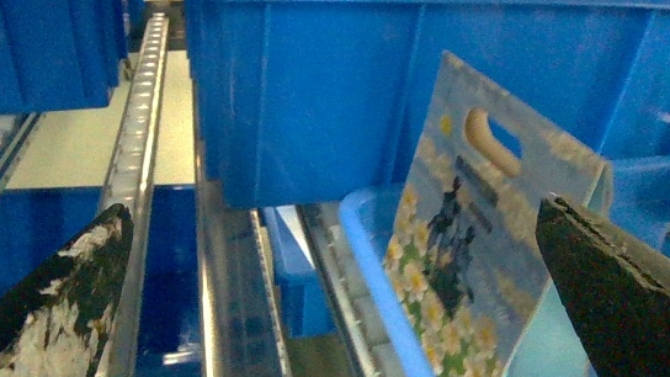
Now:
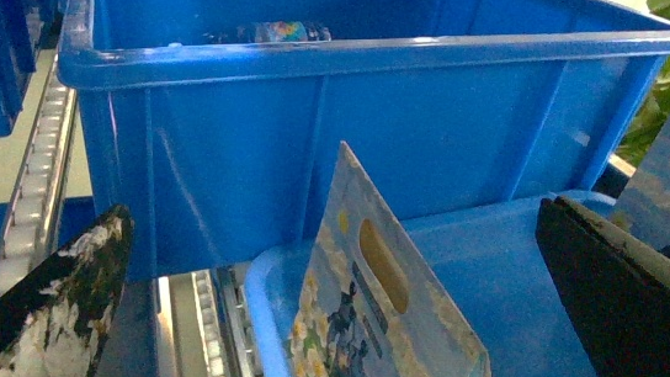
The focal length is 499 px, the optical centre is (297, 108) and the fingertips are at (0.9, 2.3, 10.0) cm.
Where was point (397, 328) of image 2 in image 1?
[509, 193]
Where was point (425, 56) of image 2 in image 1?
out of view
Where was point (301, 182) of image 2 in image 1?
[394, 121]
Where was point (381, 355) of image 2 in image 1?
[490, 229]
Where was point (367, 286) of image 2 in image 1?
[474, 171]
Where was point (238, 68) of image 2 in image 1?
out of view
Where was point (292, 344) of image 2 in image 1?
[387, 267]
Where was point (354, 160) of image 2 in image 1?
[458, 61]
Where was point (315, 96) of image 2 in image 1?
[412, 26]
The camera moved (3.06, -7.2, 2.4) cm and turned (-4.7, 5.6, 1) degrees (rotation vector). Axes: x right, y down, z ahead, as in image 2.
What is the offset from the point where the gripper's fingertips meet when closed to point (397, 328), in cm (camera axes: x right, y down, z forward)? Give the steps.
In image 1: (509, 193)
Lens distortion: small
Without the rotation = (509, 193) rotated by (4.7, -5.6, -1) degrees = (453, 146)
Disparity in y = 146 - 328 = -182 px
Pixels from centre = 146 - 108 = 38 px
Depth = (focal length * move down - pixels from centre * move ahead) / disparity = (499 * (-7.2) - 38 * 2.4) / (-182) = (-3592.8 - 91.2) / (-182) = -3684 / (-182) = 20.2 cm
Right of the camera = (x - centre x) * depth / focal length = (397 - 297) * 20.2 / 499 = 4.0 cm
Down from the camera = (y - centre y) * depth / focal length = (328 - 108) * 20.2 / 499 = 8.9 cm
From the fingertips = (right, down, depth) - fingertips = (4.0, 8.9, 20.2) - (0.9, 2.3, 10.0) = (3.1, 6.6, 10.2) cm
Between the fingers? no
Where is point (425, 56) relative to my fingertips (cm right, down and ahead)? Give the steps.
In image 1: out of view, so can't triangulate
Estimated depth ≈ 30.2 cm
Right of the camera = (x - centre x) * depth / focal length = (425 - 297) * 30.2 / 499 = 7.7 cm
Down from the camera = (y - centre y) * depth / focal length = (56 - 108) * 30.2 / 499 = -3.1 cm
From the fingertips = (right, down, depth) - fingertips = (7.7, -3.1, 30.2) - (0.9, 2.3, 10.0) = (6.8, -5.4, 20.2) cm
Between the fingers? no
